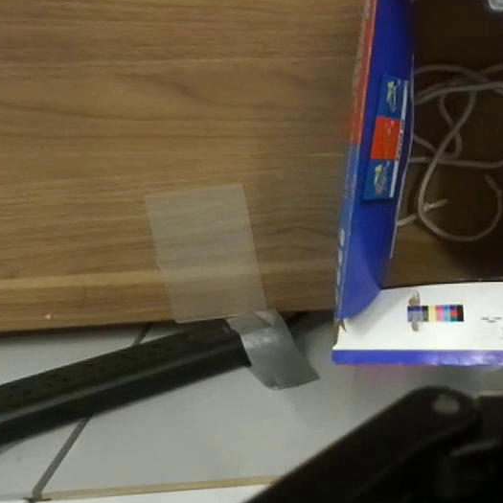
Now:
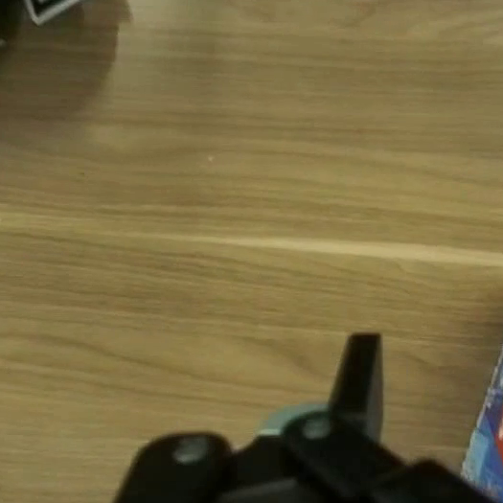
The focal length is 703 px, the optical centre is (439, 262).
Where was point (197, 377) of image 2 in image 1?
[95, 117]
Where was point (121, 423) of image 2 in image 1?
[37, 168]
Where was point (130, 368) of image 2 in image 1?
[31, 116]
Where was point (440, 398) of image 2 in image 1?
[319, 110]
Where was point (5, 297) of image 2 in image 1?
out of view
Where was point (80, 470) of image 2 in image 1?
[13, 213]
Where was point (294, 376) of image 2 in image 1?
[185, 105]
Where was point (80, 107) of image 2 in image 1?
out of view
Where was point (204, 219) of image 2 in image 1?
out of view
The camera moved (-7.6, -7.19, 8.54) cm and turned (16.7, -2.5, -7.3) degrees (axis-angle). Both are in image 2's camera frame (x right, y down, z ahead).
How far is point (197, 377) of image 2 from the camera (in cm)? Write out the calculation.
Match in image 1: (95, 117)
Lens distortion: small
Without the rotation = (95, 117) rotated by (-16.7, 2.5, 7.3) degrees = (148, 286)
Shift in y = 286 − 377 = -91 px
Pixels from centre = 286 − 262 = 24 px
Depth = (focal length × move down − pixels from centre × move ahead) / shift = (703 × (-7.19) − 24 × 8.54) / (-91) = (-5054.57 − 204.96) / (-91) = -5259.53 / (-91) = 57.8 cm
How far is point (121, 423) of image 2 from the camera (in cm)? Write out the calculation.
Match in image 1: (37, 168)
Lens distortion: small
Without the rotation = (37, 168) rotated by (-16.7, 2.5, 7.3) degrees = (81, 326)
Shift in y = 326 − 423 = -97 px
Pixels from centre = 326 − 262 = 64 px
Depth = (focal length × move down − pixels from centre × move ahead) / shift = (703 × (-7.19) − 64 × 8.54) / (-97) = (-5054.57 − 546.56) / (-97) = -5601.13 / (-97) = 57.7 cm
